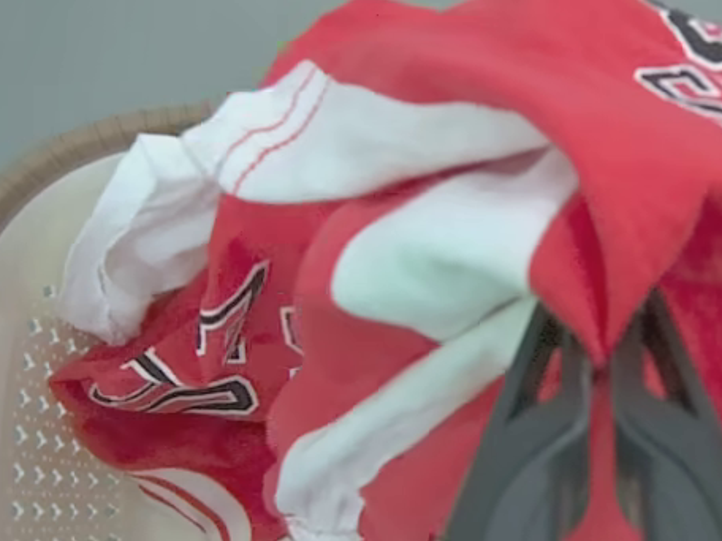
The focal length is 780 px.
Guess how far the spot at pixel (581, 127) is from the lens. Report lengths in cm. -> About 8.8cm from the camera.
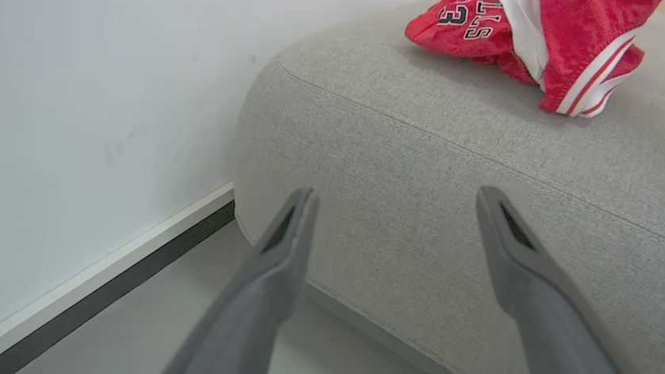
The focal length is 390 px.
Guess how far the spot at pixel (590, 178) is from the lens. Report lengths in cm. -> About 27.2cm from the camera.
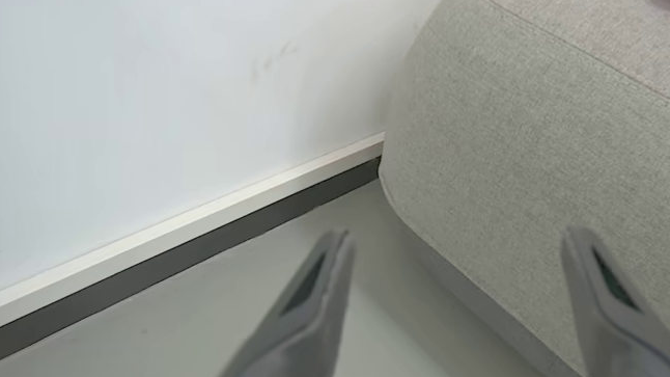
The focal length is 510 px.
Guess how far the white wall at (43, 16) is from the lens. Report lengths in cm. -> About 36.4cm from the camera.
